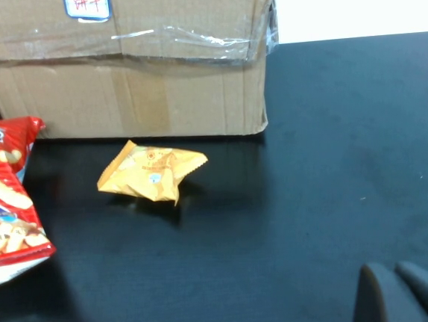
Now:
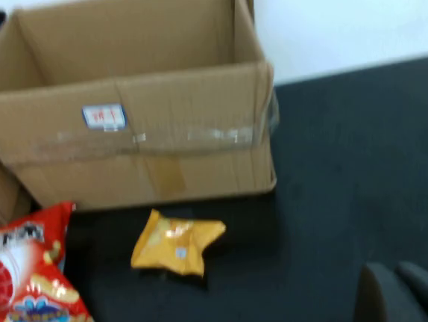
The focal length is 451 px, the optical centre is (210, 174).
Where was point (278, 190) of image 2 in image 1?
[268, 135]
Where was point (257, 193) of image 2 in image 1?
[246, 136]
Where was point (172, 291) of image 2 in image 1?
[141, 218]
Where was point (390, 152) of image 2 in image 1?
[391, 111]
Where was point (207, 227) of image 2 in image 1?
[187, 156]
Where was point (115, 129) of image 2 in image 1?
[97, 22]
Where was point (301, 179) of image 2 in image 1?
[295, 127]
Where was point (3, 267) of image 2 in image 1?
out of view
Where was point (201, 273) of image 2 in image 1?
[175, 201]
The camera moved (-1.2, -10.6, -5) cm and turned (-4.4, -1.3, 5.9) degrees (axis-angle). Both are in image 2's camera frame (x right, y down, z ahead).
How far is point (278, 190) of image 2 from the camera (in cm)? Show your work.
Same point in image 1: (268, 135)
Lens distortion: small
With the camera's turn undone = (268, 135) rotated by (4.4, 1.3, -5.9) degrees = (273, 93)
Disparity in y = 93 - 190 = -97 px
Pixels from centre = 93 - 174 = -81 px
Depth = (focal length · move down - pixels from centre · move ahead) / disparity = (451 · (-10.6) - (-81) · (-5)) / (-97) = (-4780.6 - 405) / (-97) = -5185.6 / (-97) = 53.5 cm
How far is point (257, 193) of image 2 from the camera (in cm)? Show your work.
Same point in image 1: (246, 136)
Lens distortion: small
With the camera's turn undone = (246, 136) rotated by (4.4, 1.3, -5.9) degrees = (251, 97)
Disparity in y = 97 - 193 = -96 px
Pixels from centre = 97 - 174 = -77 px
Depth = (focal length · move down - pixels from centre · move ahead) / disparity = (451 · (-10.6) - (-77) · (-5)) / (-96) = (-4780.6 - 385) / (-96) = -5165.6 / (-96) = 53.8 cm
